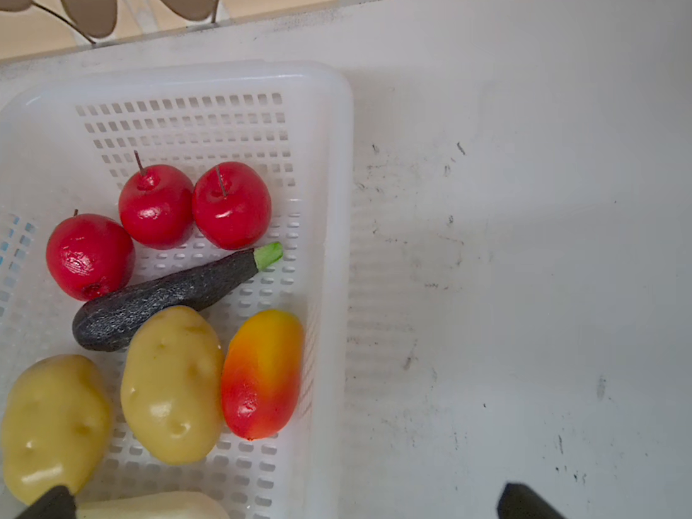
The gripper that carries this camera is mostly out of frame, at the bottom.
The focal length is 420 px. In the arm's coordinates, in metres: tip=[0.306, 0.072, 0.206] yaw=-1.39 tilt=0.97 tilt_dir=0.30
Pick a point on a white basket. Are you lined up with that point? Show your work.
White basket: at (328, 229)
Where the gripper would land, going straight down: (321, 511)
Offset right in the picture: about 0.010 m
Offset up in the picture: about 0.124 m
Picture right, in the arm's axes = (cos(yaw), sin(yaw)) = (cos(-1.39), sin(-1.39)) = (0.180, -0.984)
Picture up, in the arm's axes = (-sin(yaw), cos(yaw)) = (0.984, 0.180)
Move = offset right * picture right + offset up * picture up = 0.010 * (0.180, -0.984) + 0.124 * (0.984, 0.180) = (0.124, 0.012) m
Goal = tip + move = (0.306, 0.072) + (0.124, 0.012) = (0.430, 0.084) m
Distance to move = sqrt(0.124^2 + 0.012^2) = 0.125 m
Lined up (within 0.02 m)? 0.125 >= 0.02, so no
